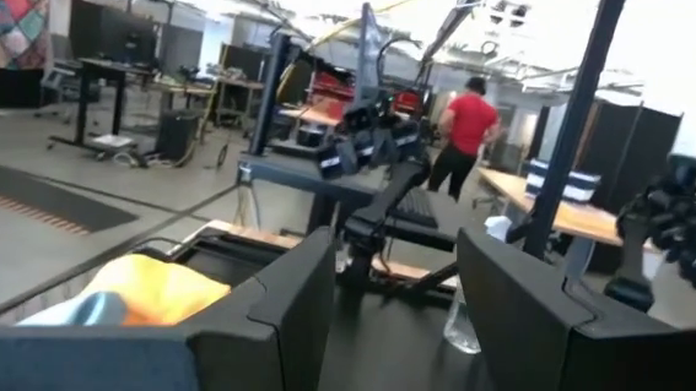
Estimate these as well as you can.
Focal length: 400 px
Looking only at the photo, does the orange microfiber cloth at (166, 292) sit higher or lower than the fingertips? lower
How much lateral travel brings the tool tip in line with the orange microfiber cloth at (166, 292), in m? 0.235 m left
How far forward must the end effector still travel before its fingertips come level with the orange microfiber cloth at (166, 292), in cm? 28.1 cm
